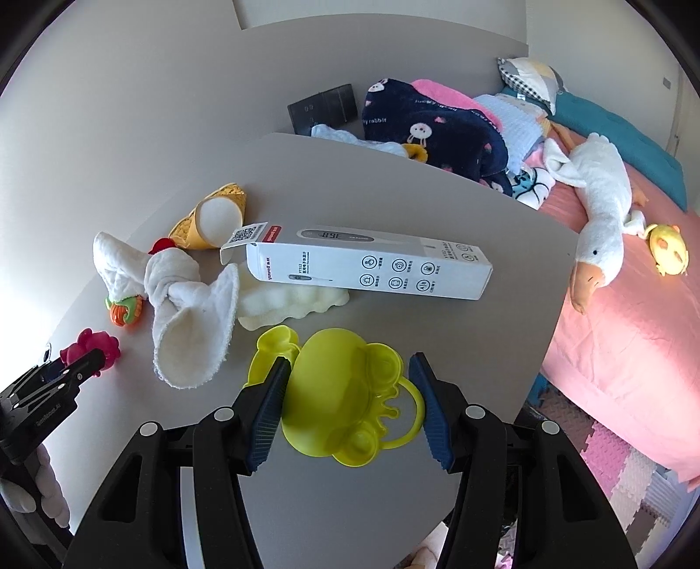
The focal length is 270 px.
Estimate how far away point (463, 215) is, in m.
0.22
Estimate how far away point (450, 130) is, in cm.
37.4
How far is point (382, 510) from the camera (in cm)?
10.8
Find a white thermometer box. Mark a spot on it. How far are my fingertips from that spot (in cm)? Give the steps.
Where the fingertips would meet: at (351, 368), depth: about 12.9 cm
White thermometer box: at (344, 258), depth: about 14.7 cm
Ahead = object depth - fingertip depth = 14.7 - 12.9 = 1.8 cm
Right of the fingertips: about -0.4 cm
Down from the fingertips: about -5.6 cm
Distance = sqrt(ahead^2 + right^2 + down^2) = sqrt(1.8^2 + (-0.4)^2 + (-5.6)^2) = 5.9 cm
